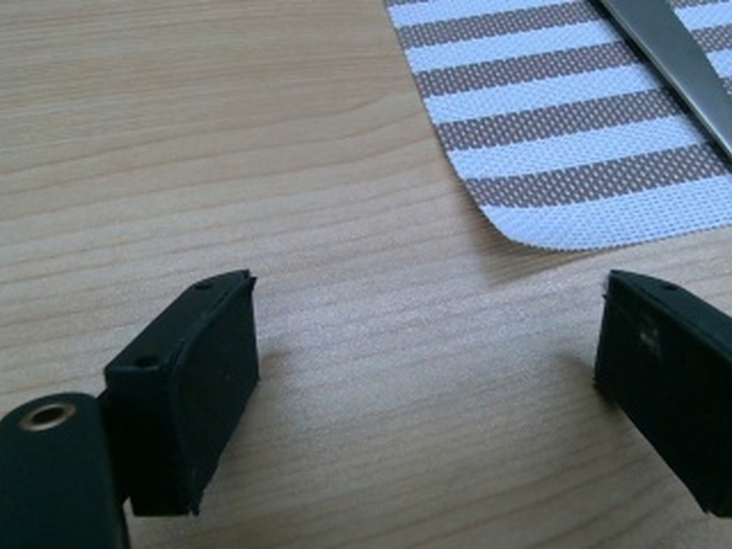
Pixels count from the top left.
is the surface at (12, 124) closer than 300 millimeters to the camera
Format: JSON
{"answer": true}
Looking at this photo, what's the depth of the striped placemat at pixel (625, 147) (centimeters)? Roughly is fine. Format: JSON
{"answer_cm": 13}
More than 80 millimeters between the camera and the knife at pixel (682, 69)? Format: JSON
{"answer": true}
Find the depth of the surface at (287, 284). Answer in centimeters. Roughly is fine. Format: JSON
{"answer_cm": 12}
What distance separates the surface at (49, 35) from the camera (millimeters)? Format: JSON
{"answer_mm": 163}
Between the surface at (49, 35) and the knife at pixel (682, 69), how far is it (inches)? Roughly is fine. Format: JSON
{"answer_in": 8}
